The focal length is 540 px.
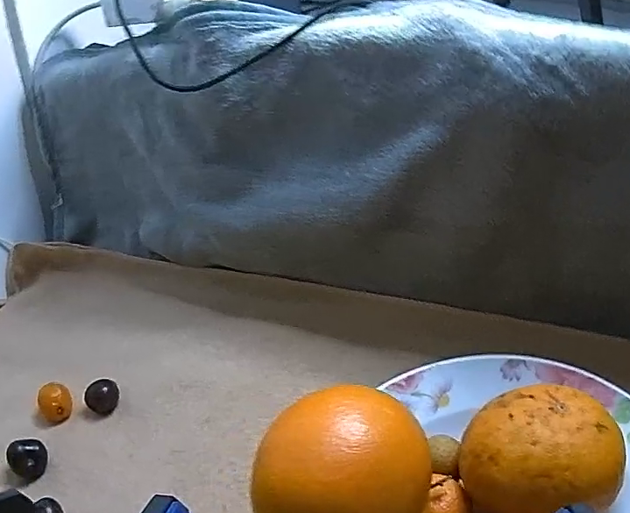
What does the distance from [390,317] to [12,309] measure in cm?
35.6

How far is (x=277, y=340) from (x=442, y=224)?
5.24 inches

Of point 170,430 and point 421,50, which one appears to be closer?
point 421,50

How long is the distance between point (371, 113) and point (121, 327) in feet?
0.802

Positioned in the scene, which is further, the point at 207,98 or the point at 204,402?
the point at 207,98

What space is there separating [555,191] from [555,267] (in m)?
0.045

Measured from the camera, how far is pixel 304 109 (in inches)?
12.56

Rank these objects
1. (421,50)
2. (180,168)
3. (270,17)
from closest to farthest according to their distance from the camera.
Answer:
(421,50) < (270,17) < (180,168)

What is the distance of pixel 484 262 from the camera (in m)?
0.294

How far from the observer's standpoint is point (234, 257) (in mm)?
387

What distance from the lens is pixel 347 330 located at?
0.348 meters

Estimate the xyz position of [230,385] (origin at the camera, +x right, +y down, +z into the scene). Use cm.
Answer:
(-5.3, 7.8, 32.5)

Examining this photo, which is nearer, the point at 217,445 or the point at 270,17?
the point at 217,445

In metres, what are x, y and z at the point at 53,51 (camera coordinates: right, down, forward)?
(-0.260, -0.215, 0.470)

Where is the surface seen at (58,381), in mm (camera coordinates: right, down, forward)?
(-190, 82, 357)

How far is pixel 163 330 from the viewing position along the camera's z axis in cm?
38.5

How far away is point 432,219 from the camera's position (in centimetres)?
29.5

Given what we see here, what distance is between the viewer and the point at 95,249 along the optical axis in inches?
18.31

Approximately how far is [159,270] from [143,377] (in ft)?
0.379

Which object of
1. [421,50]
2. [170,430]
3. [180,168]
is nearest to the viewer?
[421,50]

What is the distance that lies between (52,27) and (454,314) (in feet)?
1.538

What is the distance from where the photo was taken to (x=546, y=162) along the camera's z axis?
0.832 feet

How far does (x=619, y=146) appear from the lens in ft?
0.766
